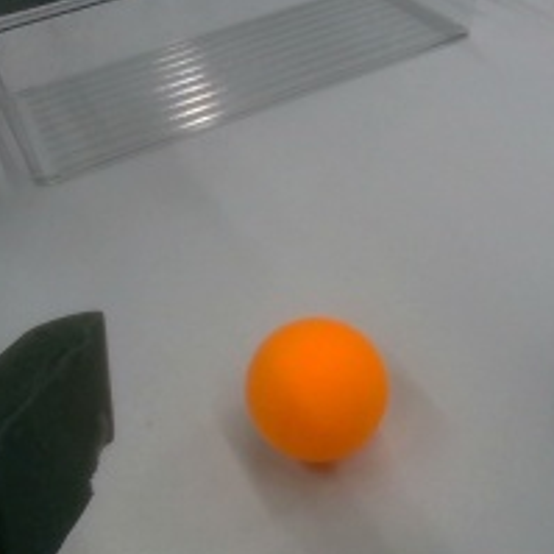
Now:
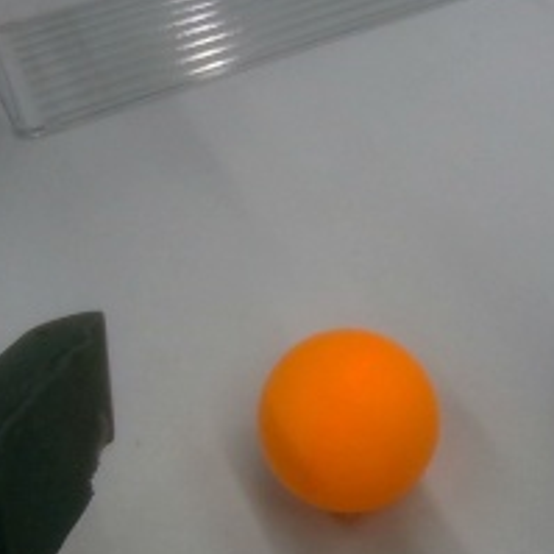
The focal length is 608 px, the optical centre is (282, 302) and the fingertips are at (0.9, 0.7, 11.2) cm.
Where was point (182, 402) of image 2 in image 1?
[180, 391]
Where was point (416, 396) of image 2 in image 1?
[370, 372]
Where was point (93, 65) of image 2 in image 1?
[100, 122]
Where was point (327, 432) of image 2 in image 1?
[299, 397]
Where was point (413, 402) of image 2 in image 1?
[368, 376]
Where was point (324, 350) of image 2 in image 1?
[297, 334]
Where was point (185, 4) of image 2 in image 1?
[176, 69]
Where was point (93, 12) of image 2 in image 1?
[98, 78]
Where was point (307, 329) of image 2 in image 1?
[284, 320]
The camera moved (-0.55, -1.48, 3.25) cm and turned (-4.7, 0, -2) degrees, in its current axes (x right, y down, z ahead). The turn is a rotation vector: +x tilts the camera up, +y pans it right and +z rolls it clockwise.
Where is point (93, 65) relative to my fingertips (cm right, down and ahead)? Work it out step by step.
Same point in image 1: (100, 122)
Lens distortion: small
With the camera's turn undone = (100, 122) rotated by (4.7, 0, 2) degrees = (102, 60)
Disparity in x = 102 - 93 = 9 px, too small to triangulate
Depth by eye ~ 26.5 cm
Right of the camera = (x - centre x) * depth / focal length = (93 - 282) * 26.5 / 608 = -8.2 cm
Down from the camera = (y - centre y) * depth / focal length = (65 - 302) * 26.5 / 608 = -10.3 cm
Offset = (right, down, depth) - fingertips = (-8.2, -10.3, 26.5) - (0.9, 0.7, 11.2) = (-9.1, -11.0, 15.3) cm
Between the fingers? no
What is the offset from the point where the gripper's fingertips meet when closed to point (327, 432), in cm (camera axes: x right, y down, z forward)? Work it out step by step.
Same point in image 1: (299, 397)
Lens distortion: small
With the camera's turn undone = (299, 397) rotated by (4.7, 0, 2) degrees = (296, 347)
Disparity in y = 347 - 432 = -85 px
Pixels from centre = 347 - 302 = 45 px
Depth = (focal length * move down - pixels from centre * move ahead) / disparity = (608 * (-1.48) - 45 * 3.25) / (-85) = (-899.84 - 146.25) / (-85) = -1046.09 / (-85) = 12.3 cm
Right of the camera = (x - centre x) * depth / focal length = (327 - 282) * 12.3 / 608 = 0.9 cm
Down from the camera = (y - centre y) * depth / focal length = (432 - 302) * 12.3 / 608 = 2.6 cm
Offset = (right, down, depth) - fingertips = (0.9, 2.6, 12.3) - (0.9, 0.7, 11.2) = (0.0, 1.9, 1.1) cm
Between the fingers? no
